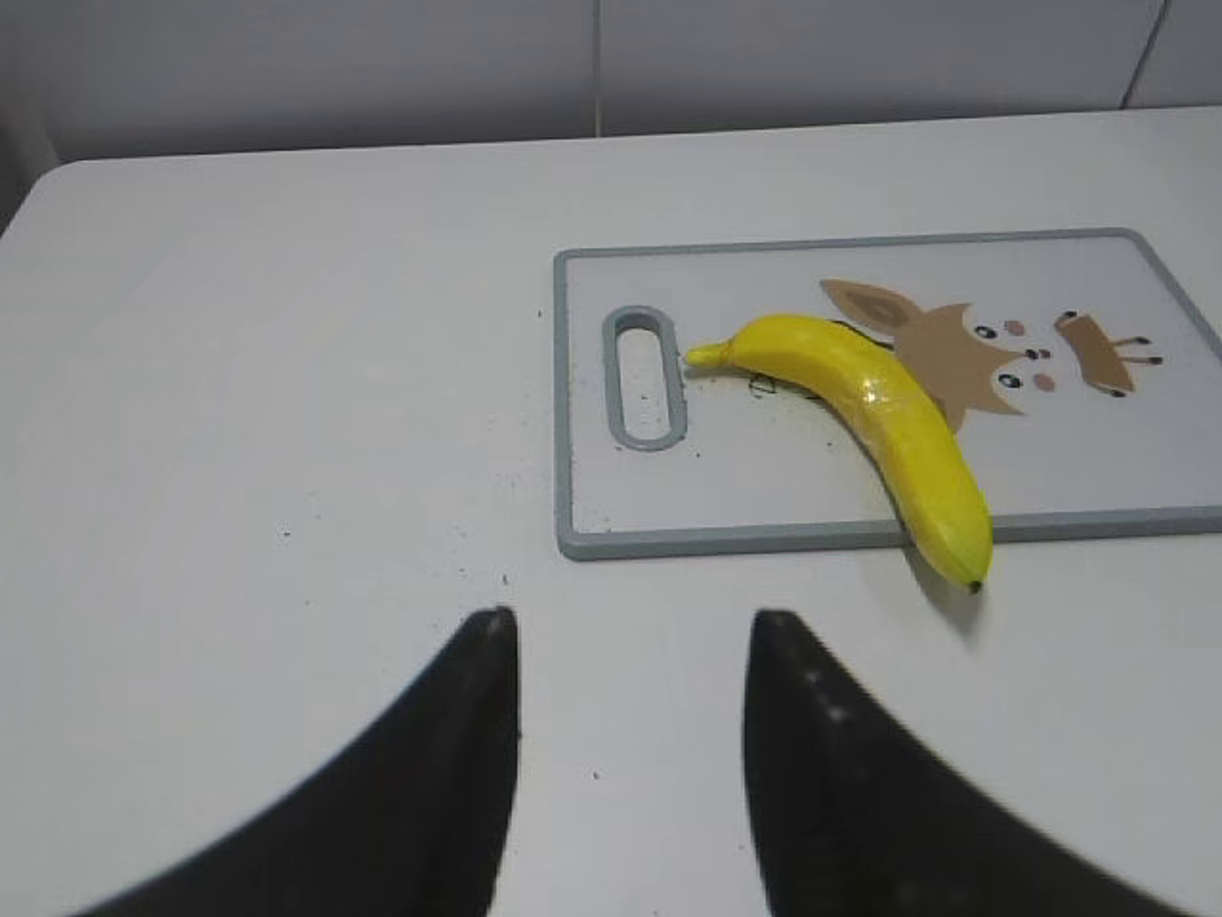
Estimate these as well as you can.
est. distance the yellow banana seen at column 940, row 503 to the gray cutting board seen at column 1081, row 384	15.6 cm
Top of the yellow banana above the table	4.0 cm
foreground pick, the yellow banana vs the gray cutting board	The yellow banana
